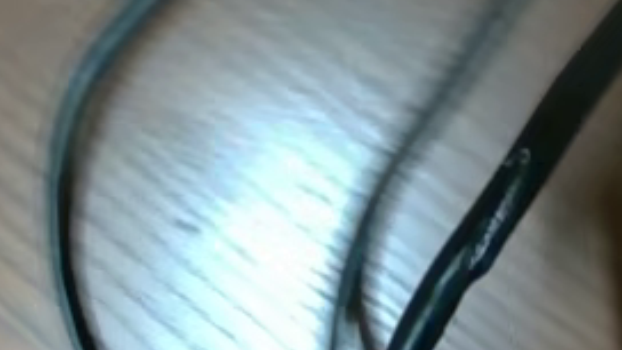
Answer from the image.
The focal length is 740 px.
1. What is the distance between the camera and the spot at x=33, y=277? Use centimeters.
17.0
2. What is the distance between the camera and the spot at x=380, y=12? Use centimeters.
13.1
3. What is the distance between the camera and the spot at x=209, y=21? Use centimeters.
14.2
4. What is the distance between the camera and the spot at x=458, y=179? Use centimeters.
13.2
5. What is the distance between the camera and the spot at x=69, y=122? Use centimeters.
15.7
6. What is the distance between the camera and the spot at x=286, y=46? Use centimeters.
13.8
